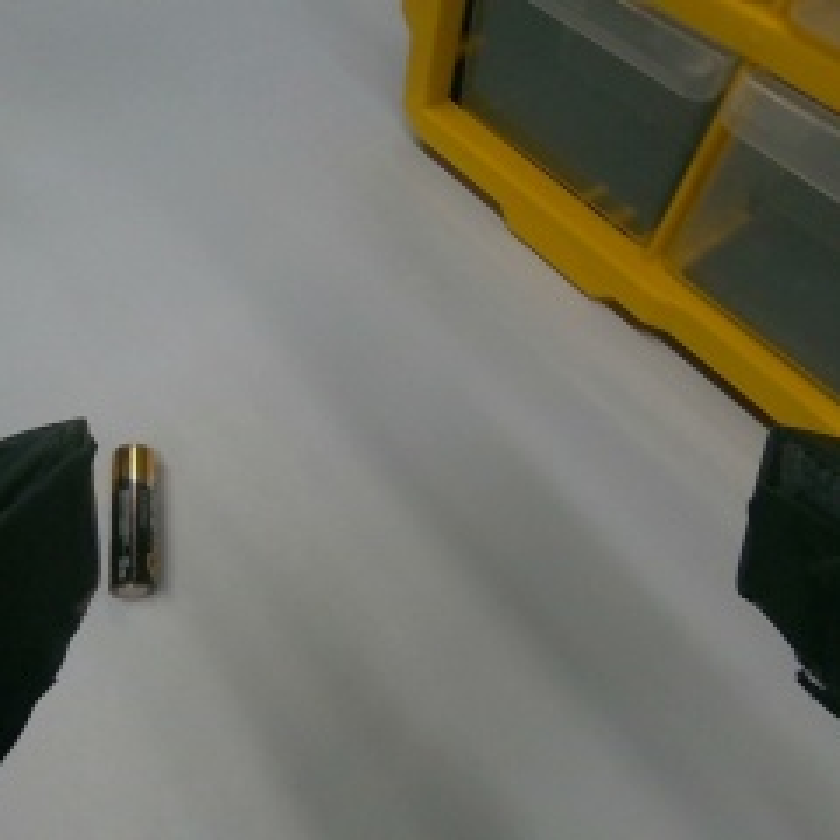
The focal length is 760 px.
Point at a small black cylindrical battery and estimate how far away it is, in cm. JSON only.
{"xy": [134, 463], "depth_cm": 24.9}
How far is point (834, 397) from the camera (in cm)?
25.7
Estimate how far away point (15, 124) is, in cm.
36.0
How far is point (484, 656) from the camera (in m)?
0.23
